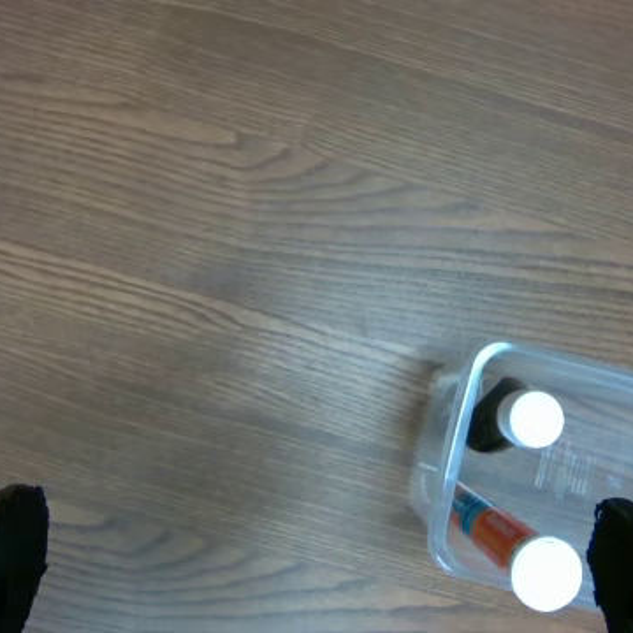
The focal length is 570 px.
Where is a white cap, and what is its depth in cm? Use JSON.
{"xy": [531, 415], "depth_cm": 30.1}
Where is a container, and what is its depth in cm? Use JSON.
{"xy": [621, 451], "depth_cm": 42.2}
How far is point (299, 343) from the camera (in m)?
0.408
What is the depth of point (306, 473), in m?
0.400
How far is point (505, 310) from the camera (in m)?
0.425
